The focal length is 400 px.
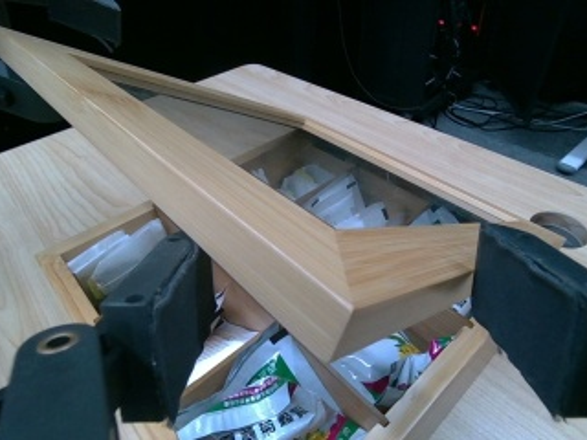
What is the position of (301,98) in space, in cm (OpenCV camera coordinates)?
(1.3, -17.9, 58.6)

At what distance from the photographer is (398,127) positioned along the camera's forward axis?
0.51 metres

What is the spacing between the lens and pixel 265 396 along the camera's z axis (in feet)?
0.61

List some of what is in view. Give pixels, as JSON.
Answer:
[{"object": "lid", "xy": [224, 200]}]

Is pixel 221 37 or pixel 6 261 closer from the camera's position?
pixel 6 261

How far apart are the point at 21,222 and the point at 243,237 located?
409 mm

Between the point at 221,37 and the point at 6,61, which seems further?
the point at 221,37

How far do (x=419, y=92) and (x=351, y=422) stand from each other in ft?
5.38

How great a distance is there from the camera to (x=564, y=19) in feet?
4.34

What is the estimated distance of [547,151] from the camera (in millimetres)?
1612

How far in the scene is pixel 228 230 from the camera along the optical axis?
0.09 metres

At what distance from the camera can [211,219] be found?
91 millimetres

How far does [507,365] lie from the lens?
0.26 meters

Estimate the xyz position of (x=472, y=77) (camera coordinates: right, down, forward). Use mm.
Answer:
(908, -721, 1978)

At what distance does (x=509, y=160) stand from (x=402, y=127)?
134 millimetres

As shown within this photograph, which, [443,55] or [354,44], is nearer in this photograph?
[354,44]

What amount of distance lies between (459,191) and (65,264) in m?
0.26

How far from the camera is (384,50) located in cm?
156.4
